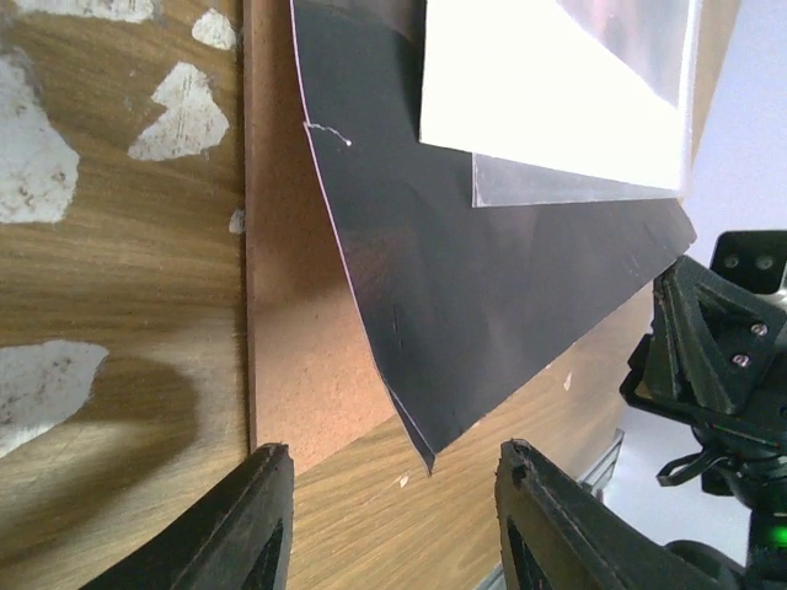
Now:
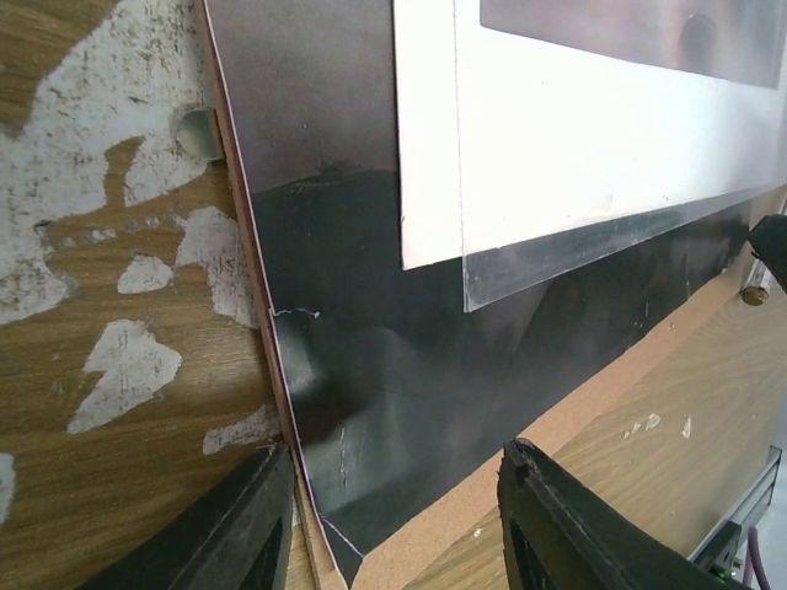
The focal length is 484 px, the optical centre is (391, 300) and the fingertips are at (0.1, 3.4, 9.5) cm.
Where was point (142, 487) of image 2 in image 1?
[175, 241]
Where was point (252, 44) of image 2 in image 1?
out of view
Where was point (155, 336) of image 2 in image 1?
[212, 94]
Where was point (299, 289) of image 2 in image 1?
[332, 109]
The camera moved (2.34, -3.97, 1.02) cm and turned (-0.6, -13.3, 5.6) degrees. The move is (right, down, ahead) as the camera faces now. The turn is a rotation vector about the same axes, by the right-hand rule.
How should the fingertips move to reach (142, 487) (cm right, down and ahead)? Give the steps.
Match in image 1: (175, 241)
Lens distortion: small
Without the rotation = (175, 241) rotated by (0.6, 13.3, -5.6) degrees = (294, 255)
Disparity in y = 255 − 487 = -232 px
Pixels from centre = 255 − 300 = -45 px
Depth = (focal length × move down − pixels from centre × move ahead) / disparity = (484 × (-3.97) − (-45) × 1.02) / (-232) = (-1921.48 − (-45.9)) / (-232) = -1875.58 / (-232) = 8.1 cm
Right of the camera = (x − centre x) × depth / focal length = (142 − 391) × 8.1 / 484 = -4.2 cm
Down from the camera = (y − centre y) × depth / focal length = (487 − 300) × 8.1 / 484 = 3.1 cm
Offset = (right, down, depth) − fingertips = (-4.2, 3.1, 8.1) − (0.1, 3.4, 9.5) = (-4.3, -0.3, -1.4) cm
Between the fingers? maybe
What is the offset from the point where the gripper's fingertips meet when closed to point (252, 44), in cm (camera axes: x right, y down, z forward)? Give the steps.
Match in image 1: out of view, so can't triangulate
Depth by eye ≈ 7.6 cm
Right of the camera = (x − centre x) × depth / focal length = (252 − 391) × 7.6 / 484 = -2.2 cm
Down from the camera = (y − centre y) × depth / focal length = (44 − 300) × 7.6 / 484 = -4.0 cm
Offset = (right, down, depth) − fingertips = (-2.2, -4.0, 7.6) − (0.1, 3.4, 9.5) = (-2.3, -7.4, -1.9) cm
Between the fingers? no
